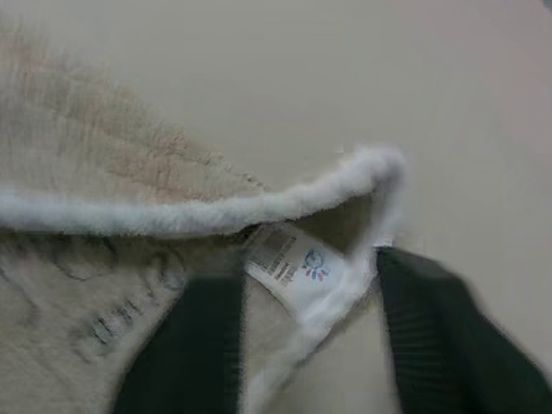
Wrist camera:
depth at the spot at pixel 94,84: 14 cm
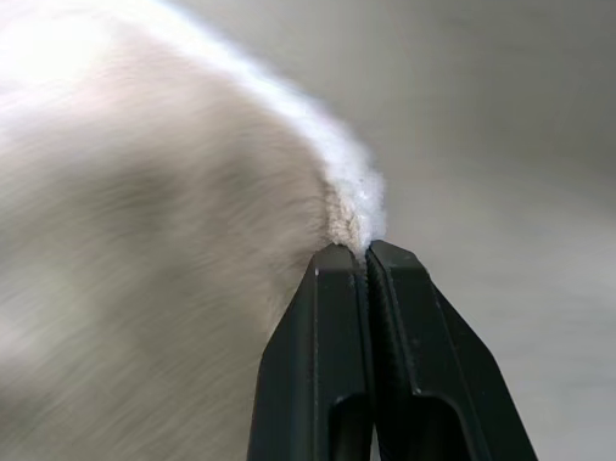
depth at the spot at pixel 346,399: 6 cm
